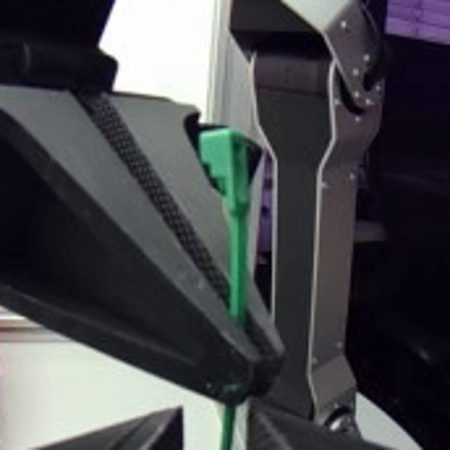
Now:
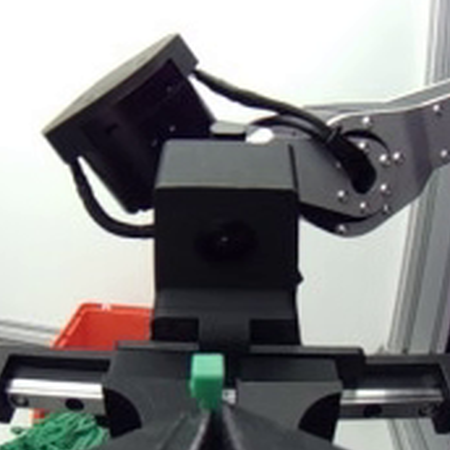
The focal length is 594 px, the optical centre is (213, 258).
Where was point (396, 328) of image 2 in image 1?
hidden
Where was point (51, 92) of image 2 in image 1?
out of view
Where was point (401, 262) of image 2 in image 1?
hidden
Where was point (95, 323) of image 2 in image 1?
out of view
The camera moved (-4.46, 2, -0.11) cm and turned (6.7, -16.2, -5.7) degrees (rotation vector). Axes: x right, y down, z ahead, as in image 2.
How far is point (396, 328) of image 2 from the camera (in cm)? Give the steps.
In image 1: hidden, so can't triangulate
Depth by eye ≈ 78.8 cm
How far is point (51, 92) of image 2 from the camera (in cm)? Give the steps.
In image 1: out of view, so can't triangulate
Depth by eye ≈ 79.5 cm
